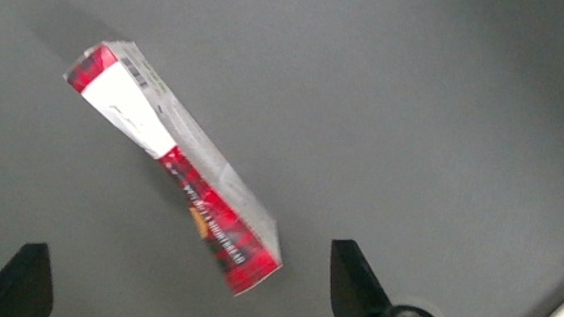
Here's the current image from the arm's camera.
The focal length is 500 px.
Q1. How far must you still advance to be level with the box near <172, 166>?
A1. 0.194 m

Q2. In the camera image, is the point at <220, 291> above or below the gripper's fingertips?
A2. below

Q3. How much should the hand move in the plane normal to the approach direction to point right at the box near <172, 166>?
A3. left: 0.024 m / down: 0.036 m

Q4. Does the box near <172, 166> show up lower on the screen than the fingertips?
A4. no

